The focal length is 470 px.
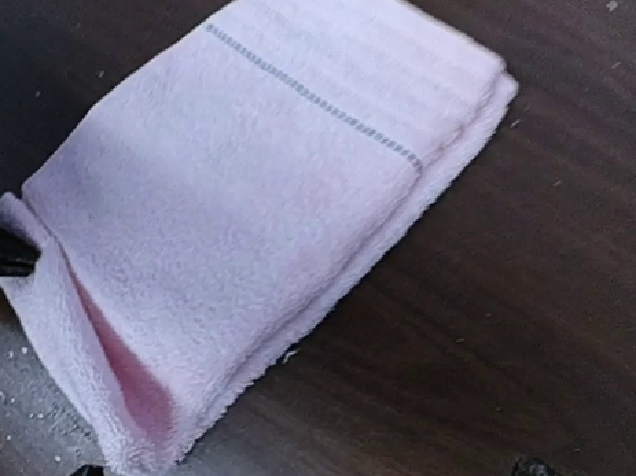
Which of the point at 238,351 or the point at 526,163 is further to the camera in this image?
the point at 526,163

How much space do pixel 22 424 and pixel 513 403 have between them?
244 millimetres

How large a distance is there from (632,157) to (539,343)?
0.121m

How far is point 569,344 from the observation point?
19.3cm

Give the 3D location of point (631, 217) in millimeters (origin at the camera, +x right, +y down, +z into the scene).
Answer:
(165, -12, 207)

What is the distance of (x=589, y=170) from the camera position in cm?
21.5

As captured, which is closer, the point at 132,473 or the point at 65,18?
the point at 132,473

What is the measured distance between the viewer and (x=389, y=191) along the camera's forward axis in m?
0.197

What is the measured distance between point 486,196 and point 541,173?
34 mm

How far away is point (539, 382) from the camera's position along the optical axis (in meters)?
0.190

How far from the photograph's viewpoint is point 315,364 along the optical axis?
199 mm

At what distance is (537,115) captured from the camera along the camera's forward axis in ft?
0.739

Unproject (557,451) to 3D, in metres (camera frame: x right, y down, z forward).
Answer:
(0.111, 0.098, 0.180)

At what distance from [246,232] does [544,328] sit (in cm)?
14.3

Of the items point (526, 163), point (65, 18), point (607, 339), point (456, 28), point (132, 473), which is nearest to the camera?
point (132, 473)

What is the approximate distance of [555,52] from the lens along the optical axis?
23.6cm

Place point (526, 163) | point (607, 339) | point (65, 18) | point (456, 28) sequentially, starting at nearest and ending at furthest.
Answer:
1. point (607, 339)
2. point (526, 163)
3. point (456, 28)
4. point (65, 18)

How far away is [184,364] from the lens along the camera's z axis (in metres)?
0.181

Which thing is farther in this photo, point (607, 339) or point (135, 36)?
point (135, 36)

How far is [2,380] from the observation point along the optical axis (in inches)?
7.99

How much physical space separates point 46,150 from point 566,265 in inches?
11.36

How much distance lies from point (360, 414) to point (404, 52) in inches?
6.72

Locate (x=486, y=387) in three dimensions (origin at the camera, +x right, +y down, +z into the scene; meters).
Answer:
(0.076, 0.066, 0.191)
